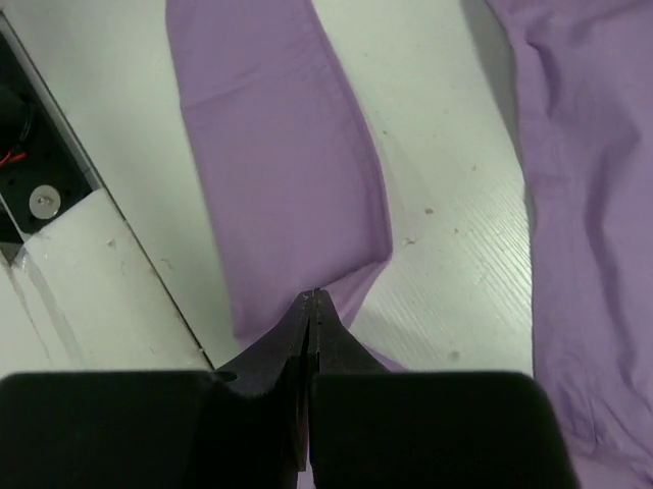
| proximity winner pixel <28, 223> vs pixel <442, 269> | pixel <442, 269> |
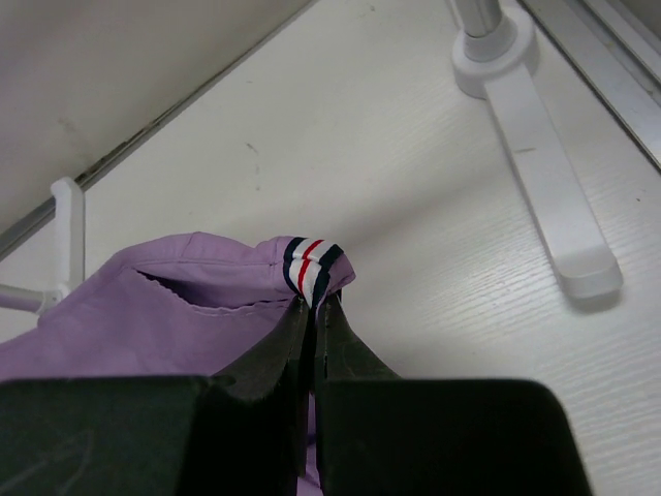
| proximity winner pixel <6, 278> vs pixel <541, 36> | pixel <541, 36> |
